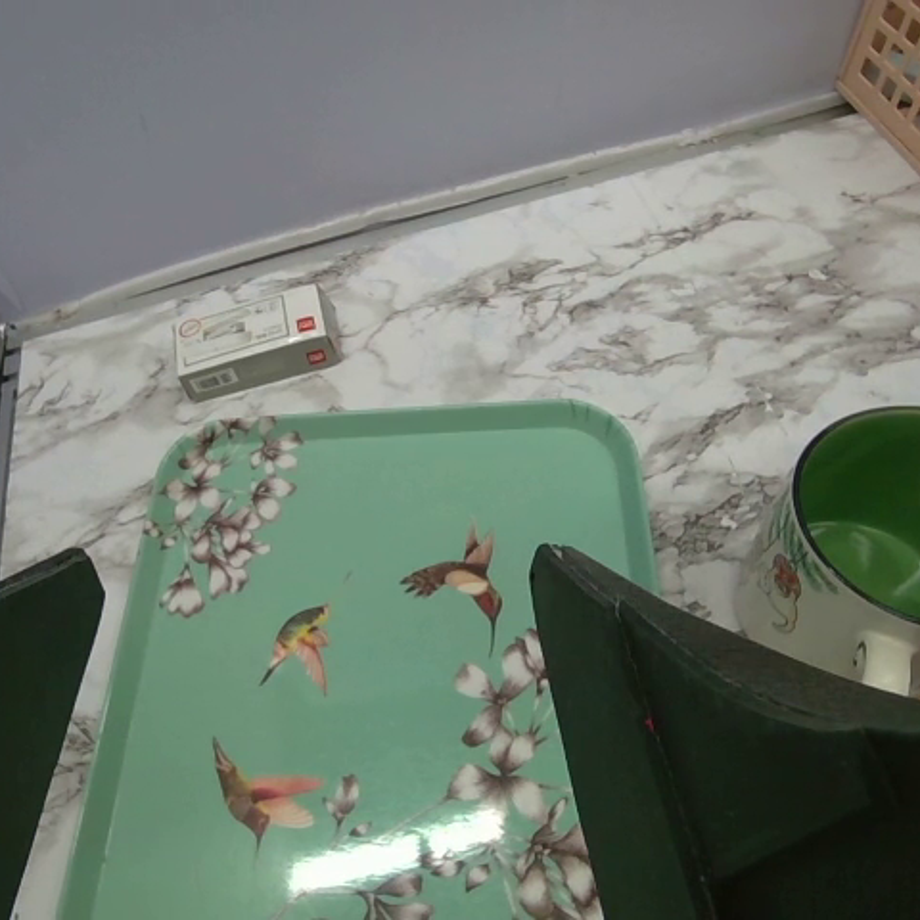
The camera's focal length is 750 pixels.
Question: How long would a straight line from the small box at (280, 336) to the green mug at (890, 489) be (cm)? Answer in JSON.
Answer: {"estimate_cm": 36.5}

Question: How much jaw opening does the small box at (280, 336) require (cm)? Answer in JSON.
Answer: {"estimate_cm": 5.7}

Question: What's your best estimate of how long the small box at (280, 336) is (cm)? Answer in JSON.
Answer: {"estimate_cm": 11.7}

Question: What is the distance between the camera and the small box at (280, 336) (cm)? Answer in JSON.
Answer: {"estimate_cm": 52.4}

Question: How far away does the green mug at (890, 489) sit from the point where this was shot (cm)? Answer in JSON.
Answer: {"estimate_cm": 35.7}

